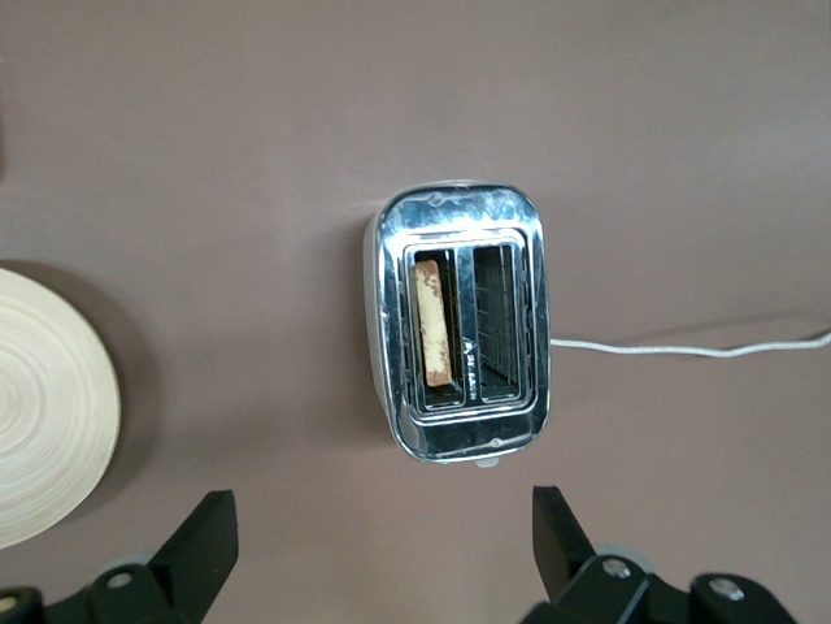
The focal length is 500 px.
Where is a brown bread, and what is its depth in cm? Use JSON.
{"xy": [431, 326], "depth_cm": 45.0}
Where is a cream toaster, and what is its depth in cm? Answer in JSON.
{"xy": [457, 219], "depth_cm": 43.2}
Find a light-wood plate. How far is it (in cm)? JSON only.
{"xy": [39, 404], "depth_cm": 52.0}
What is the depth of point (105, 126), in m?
0.540
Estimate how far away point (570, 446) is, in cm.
67.2
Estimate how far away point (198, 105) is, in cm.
55.3
